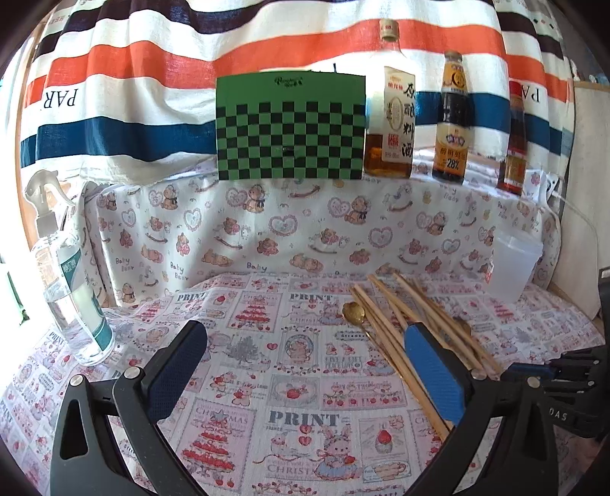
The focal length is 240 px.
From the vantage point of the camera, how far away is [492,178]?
37.9 cm

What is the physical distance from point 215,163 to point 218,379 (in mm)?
300

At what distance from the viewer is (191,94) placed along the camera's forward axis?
0.264 meters

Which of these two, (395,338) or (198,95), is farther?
(198,95)

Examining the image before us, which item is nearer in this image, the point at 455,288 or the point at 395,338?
the point at 395,338

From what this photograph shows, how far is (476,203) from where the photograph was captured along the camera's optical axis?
11.63 inches

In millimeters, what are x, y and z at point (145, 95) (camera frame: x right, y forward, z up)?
(-226, 217, 227)

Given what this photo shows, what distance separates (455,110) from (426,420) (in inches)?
16.21

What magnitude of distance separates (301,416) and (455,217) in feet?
1.099

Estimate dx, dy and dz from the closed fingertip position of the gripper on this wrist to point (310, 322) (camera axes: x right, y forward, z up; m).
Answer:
(0.008, 0.124, -0.040)

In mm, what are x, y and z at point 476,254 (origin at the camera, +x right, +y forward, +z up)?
(305, 332, 1)

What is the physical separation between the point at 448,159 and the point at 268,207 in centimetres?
29.5

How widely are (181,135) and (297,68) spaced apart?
0.714 feet

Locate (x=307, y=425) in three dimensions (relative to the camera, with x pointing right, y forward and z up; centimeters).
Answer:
(0.3, 14.3, -12.9)

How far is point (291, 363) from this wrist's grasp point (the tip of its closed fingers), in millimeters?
98

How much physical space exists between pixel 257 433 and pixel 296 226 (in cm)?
24.0

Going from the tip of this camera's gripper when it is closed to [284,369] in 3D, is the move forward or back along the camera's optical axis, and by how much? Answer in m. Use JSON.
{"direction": "forward", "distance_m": 0.065}

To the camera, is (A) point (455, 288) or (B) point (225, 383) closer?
(B) point (225, 383)

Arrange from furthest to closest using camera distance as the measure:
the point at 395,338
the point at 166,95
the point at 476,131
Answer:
1. the point at 476,131
2. the point at 166,95
3. the point at 395,338

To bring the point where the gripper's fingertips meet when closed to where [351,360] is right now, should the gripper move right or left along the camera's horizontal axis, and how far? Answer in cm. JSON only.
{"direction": "right", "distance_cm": 4.6}

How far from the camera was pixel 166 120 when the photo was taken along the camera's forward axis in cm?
25.3

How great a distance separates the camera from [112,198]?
0.941ft

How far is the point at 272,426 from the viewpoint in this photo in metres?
0.141

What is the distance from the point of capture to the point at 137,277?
350 mm

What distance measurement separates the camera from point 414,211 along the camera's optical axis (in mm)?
305

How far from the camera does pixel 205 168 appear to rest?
0.325 m

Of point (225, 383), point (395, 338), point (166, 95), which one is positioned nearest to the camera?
point (225, 383)
